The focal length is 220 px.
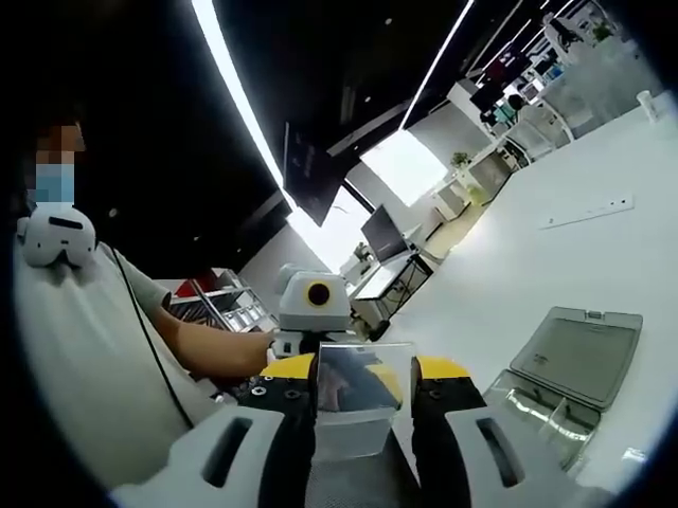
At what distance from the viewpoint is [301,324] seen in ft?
0.71

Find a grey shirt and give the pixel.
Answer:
[74,360]

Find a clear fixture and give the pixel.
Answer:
(567, 376)

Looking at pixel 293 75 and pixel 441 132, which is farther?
pixel 441 132

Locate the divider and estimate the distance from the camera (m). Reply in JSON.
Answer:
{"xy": [363, 383], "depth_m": 0.098}

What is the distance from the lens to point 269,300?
14.497ft

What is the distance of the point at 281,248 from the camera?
4.49m

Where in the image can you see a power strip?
(588,212)

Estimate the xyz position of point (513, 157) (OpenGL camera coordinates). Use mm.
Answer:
(2731, 1759, -2892)

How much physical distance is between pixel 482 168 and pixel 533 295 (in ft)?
12.52

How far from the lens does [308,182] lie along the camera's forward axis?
3.293ft

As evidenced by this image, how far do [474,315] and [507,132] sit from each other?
202.9cm

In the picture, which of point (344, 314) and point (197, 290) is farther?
point (197, 290)

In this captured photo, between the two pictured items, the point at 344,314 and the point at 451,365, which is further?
the point at 344,314

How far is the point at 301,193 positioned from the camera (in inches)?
45.27

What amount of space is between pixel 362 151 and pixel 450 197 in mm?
2193

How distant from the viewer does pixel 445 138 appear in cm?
452.9

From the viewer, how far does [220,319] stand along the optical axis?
6.611 ft

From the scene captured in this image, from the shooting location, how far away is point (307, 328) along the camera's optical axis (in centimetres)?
22.0

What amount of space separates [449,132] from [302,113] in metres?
3.68

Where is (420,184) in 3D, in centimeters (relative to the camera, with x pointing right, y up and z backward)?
(140.8, 161.9, -461.2)
